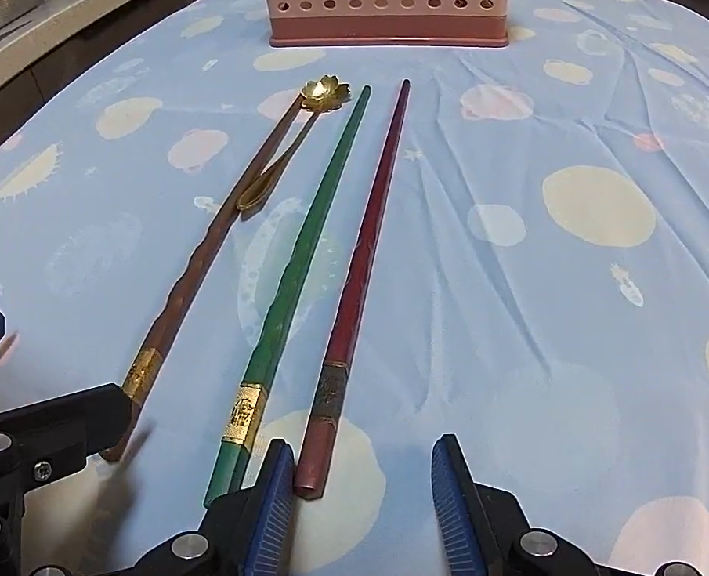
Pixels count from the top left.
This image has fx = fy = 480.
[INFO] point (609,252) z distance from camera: 6.6 inches
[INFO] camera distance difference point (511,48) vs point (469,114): 2.7 inches
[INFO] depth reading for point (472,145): 8.8 inches
